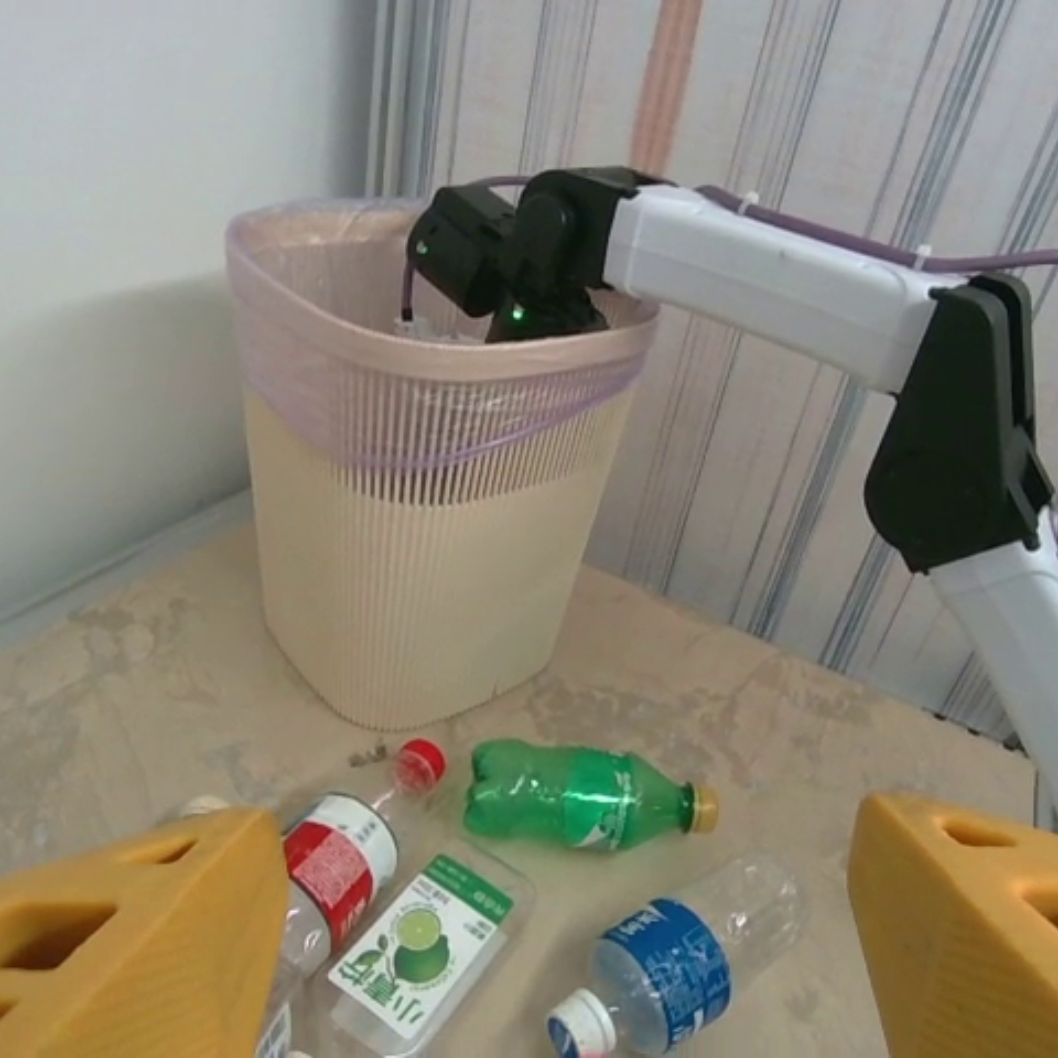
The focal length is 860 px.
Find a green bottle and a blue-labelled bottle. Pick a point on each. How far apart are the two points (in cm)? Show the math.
Green bottle: at (587, 794), depth: about 52.6 cm
Blue-labelled bottle: at (671, 970), depth: about 42.7 cm
Difference in the image plane: about 6.9 cm
Depth difference = 52.6 - 42.7 = 9.9 cm
Distance = sqrt(difference in the image plane^2 + depth difference^2) = sqrt(6.9^2 + 9.9^2) = 12.1 cm
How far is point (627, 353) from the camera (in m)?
0.507
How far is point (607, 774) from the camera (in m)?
0.532
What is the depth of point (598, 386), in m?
0.507
